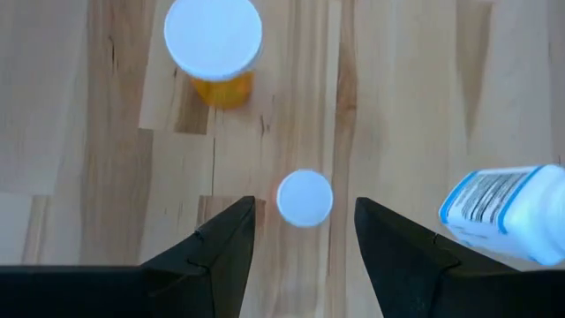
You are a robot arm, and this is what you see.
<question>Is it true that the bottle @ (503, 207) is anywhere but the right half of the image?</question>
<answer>No.</answer>
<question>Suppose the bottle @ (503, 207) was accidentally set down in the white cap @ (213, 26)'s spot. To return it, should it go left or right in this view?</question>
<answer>Right.</answer>
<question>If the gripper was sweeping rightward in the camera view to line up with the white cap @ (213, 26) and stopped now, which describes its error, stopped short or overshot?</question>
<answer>Overshot.</answer>
